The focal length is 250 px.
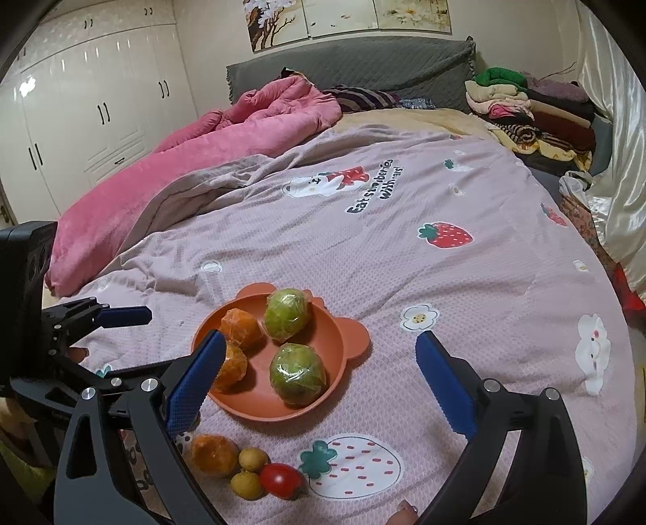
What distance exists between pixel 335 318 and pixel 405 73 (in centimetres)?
194.2

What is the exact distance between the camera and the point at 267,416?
16.9 centimetres

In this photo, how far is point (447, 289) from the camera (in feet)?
0.750

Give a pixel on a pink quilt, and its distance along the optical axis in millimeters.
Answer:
[225, 145], 561 millimeters

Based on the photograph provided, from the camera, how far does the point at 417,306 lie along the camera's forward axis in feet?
0.742

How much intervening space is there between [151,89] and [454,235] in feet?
9.620

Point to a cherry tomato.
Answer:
(281,480)

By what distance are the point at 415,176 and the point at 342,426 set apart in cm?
45.6

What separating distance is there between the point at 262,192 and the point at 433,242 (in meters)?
0.332

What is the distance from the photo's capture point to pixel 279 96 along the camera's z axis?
4.074ft

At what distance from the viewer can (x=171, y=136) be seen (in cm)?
114.6

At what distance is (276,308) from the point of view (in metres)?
0.226

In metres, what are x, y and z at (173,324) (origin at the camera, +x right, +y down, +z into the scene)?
(-0.181, 0.072, 0.261)

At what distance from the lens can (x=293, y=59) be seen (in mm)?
1509

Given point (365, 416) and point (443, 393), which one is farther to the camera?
point (365, 416)

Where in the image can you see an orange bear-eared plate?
(343, 335)

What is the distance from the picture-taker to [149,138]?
71.88 inches

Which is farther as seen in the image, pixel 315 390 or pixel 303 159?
pixel 303 159

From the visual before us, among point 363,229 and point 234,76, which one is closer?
point 363,229

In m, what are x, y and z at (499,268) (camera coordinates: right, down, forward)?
(0.208, 0.003, 0.234)
